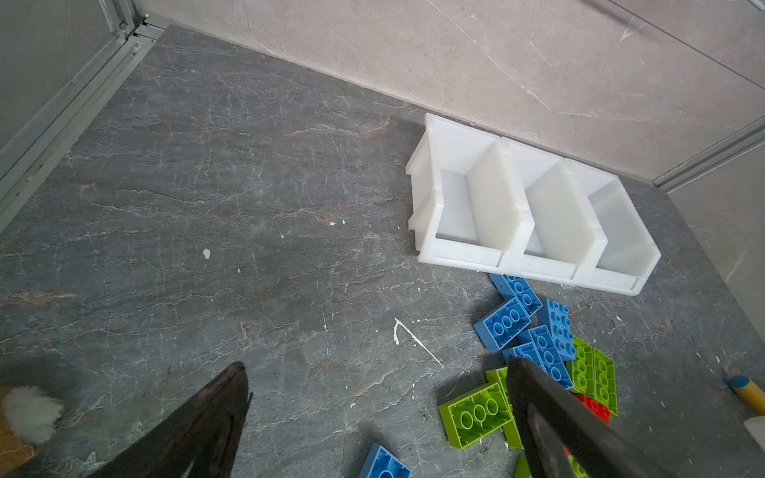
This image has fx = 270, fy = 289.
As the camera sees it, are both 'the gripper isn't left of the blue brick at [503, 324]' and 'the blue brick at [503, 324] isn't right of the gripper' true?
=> No.
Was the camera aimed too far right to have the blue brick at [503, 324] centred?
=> No.
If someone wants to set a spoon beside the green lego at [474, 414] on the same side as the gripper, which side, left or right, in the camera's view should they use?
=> Left.
